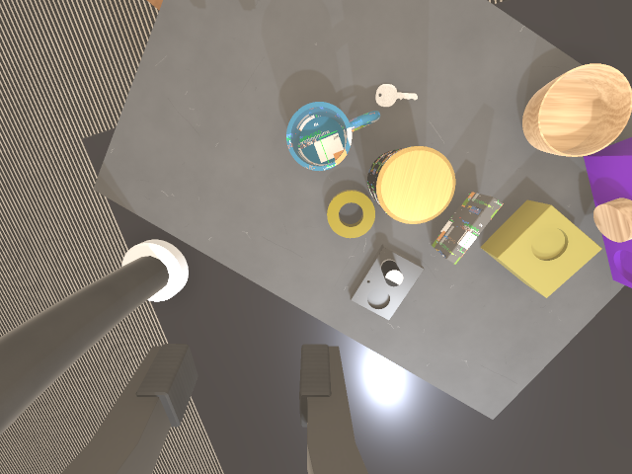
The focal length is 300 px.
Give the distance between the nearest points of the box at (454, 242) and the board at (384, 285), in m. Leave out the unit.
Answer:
0.03
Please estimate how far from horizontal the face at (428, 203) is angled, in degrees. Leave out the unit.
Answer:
0
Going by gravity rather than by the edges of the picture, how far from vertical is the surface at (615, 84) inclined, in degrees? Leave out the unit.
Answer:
6
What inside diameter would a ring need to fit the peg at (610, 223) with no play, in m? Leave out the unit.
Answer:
0.05
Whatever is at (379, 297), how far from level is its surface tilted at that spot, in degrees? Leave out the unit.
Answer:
0
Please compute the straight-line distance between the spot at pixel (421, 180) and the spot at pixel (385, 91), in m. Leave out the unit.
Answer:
0.15
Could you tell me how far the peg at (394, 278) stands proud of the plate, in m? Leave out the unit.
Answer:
0.04
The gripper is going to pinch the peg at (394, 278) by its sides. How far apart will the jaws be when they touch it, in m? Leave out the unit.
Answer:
0.02
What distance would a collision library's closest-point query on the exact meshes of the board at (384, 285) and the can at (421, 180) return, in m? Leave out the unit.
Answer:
0.05
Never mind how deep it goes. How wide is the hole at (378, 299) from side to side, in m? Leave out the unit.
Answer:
0.03
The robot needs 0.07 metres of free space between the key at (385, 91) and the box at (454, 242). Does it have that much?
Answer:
Yes.
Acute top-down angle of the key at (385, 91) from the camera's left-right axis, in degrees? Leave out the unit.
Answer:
5
